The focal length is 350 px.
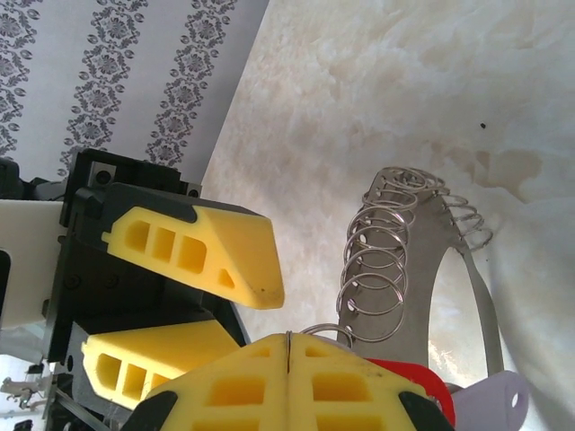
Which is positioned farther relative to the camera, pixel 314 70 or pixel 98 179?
pixel 314 70

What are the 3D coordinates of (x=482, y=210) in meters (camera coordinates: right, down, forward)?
(0.118, -0.005, 0.213)

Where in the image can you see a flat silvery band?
(415, 269)

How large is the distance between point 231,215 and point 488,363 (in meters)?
0.170

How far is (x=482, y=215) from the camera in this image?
8.35 inches

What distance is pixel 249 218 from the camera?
0.122 m

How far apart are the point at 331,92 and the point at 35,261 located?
315 mm

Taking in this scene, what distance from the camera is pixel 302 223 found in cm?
37.0

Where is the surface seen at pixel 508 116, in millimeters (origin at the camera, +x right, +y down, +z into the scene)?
(133, -62, 211)

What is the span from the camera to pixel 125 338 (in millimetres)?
130

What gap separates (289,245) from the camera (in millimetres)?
383

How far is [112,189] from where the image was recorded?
0.124 meters

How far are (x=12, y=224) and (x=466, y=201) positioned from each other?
0.769ft

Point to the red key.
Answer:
(435,386)

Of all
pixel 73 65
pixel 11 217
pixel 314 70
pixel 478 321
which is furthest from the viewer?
pixel 73 65

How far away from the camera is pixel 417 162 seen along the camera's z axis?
261 millimetres

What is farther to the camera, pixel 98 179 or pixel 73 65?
pixel 73 65

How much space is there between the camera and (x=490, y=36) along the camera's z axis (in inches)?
9.10

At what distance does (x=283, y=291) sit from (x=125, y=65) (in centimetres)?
62.9
